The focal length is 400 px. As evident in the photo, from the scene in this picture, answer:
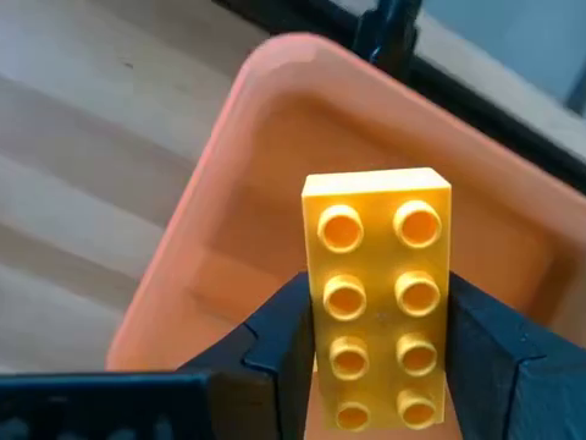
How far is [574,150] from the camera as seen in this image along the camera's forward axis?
0.186 metres

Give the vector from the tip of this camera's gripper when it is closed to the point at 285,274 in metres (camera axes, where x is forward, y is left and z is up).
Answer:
(0.092, 0.026, -0.008)

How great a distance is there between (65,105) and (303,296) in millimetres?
150

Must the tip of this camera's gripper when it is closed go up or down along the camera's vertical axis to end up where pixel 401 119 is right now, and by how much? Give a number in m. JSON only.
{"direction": "up", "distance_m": 0.055}

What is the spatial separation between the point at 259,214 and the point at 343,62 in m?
0.092

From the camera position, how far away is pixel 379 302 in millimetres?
86

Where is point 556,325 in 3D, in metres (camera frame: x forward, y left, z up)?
(0.195, -0.139, -0.056)

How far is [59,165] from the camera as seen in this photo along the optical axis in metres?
0.184

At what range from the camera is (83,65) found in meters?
0.179

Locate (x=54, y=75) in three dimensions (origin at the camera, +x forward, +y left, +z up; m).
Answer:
(0.178, 0.100, 0.061)

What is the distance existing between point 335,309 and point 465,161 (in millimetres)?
103

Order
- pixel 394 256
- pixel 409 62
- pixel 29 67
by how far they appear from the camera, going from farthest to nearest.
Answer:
pixel 29 67
pixel 409 62
pixel 394 256

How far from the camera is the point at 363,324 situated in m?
0.088

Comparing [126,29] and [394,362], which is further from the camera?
[126,29]

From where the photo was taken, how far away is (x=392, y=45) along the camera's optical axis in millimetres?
149

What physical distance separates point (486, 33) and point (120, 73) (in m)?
0.178

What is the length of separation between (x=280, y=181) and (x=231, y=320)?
73 millimetres

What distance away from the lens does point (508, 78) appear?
0.605 ft

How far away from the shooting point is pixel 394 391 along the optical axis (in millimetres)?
91

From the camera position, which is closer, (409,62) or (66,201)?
(409,62)

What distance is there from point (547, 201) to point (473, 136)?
0.176 ft

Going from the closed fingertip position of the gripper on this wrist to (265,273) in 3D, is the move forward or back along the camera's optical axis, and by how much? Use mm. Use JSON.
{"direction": "forward", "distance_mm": 91}

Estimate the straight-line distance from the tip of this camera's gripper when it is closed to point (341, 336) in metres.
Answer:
0.023

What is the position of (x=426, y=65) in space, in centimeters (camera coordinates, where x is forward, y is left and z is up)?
(17.1, -6.0, 6.9)

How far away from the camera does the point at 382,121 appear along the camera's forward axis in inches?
6.25

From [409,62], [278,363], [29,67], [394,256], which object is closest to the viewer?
[278,363]

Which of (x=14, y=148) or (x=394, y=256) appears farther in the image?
(x=14, y=148)
